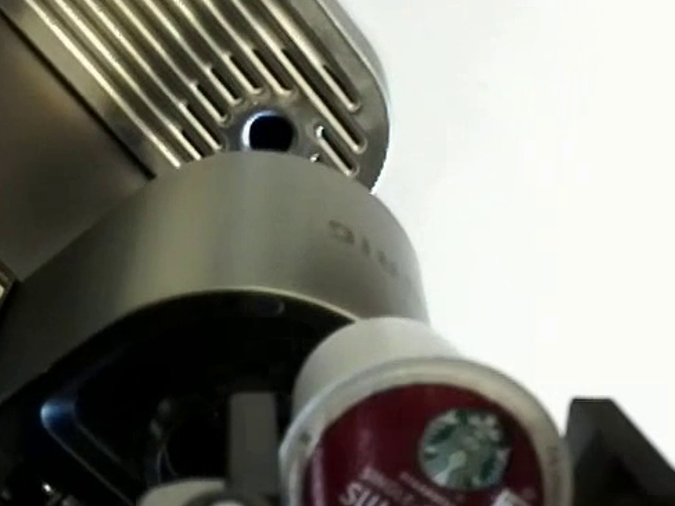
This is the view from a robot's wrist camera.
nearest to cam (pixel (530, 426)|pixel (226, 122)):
pixel (530, 426)
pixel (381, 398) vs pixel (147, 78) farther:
pixel (147, 78)
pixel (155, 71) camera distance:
49.4 centimetres
